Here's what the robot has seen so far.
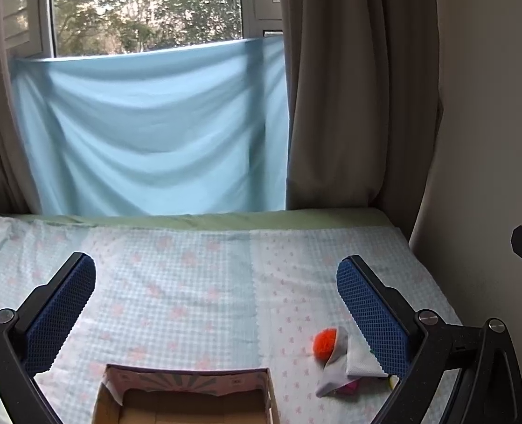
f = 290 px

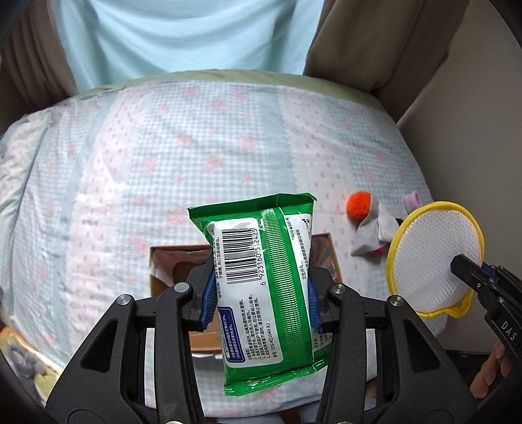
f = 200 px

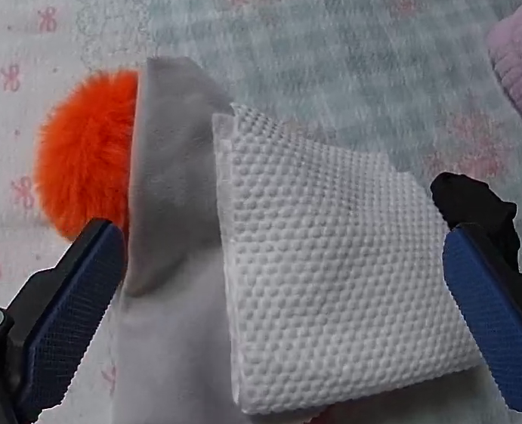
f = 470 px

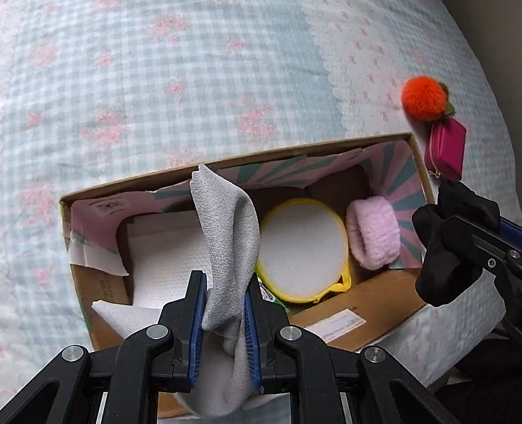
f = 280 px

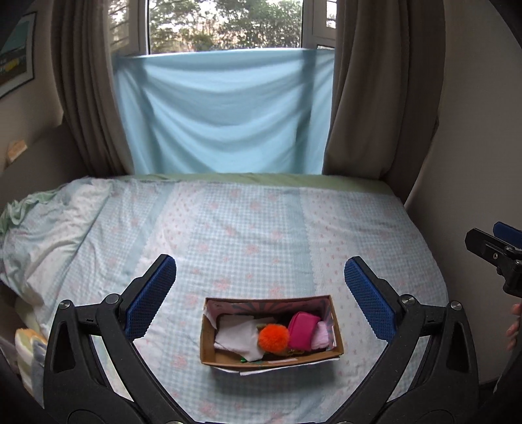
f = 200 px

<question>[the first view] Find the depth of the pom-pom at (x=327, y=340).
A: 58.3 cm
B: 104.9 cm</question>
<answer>A</answer>
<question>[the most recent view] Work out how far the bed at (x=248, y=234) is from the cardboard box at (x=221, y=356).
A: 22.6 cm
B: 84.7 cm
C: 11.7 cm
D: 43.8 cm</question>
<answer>D</answer>
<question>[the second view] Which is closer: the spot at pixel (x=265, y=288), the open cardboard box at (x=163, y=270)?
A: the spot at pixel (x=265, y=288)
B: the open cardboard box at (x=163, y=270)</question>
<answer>A</answer>
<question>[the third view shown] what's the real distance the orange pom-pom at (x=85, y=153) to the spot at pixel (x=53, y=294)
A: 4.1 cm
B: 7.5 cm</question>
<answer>B</answer>
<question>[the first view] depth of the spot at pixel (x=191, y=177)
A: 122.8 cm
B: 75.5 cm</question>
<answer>A</answer>
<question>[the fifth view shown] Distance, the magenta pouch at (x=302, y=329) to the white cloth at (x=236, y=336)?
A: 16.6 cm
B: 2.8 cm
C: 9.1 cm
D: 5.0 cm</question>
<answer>A</answer>
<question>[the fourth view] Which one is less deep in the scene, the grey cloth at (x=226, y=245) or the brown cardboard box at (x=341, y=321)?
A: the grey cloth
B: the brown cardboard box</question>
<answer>A</answer>
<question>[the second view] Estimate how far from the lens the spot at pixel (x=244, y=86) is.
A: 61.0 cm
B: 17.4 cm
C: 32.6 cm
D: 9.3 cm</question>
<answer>A</answer>
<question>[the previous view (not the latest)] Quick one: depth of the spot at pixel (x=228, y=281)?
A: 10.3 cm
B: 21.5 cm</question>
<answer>A</answer>
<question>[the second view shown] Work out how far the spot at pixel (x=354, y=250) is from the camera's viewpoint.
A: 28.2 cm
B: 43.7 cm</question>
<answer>B</answer>
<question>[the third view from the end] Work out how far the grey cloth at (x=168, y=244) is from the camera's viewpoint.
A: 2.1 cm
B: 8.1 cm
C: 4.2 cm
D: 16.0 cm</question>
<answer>D</answer>
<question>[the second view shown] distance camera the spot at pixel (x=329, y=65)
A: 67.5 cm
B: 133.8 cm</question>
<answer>A</answer>
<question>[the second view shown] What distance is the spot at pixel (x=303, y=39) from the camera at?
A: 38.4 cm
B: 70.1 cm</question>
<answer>B</answer>
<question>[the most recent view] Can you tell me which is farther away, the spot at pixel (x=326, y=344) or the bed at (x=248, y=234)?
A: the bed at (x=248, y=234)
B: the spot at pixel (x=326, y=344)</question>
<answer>A</answer>
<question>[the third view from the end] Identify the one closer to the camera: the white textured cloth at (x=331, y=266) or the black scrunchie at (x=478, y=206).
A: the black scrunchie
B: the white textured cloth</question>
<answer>B</answer>
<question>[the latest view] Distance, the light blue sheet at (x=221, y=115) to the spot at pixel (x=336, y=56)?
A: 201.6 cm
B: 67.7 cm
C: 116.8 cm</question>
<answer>B</answer>
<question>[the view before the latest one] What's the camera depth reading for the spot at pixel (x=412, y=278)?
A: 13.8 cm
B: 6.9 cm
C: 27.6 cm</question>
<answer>C</answer>
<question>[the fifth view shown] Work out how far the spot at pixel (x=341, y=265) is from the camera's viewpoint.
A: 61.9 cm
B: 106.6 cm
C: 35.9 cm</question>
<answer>A</answer>
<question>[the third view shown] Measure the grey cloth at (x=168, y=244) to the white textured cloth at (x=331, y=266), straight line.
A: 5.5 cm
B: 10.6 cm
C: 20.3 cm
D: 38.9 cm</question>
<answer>A</answer>
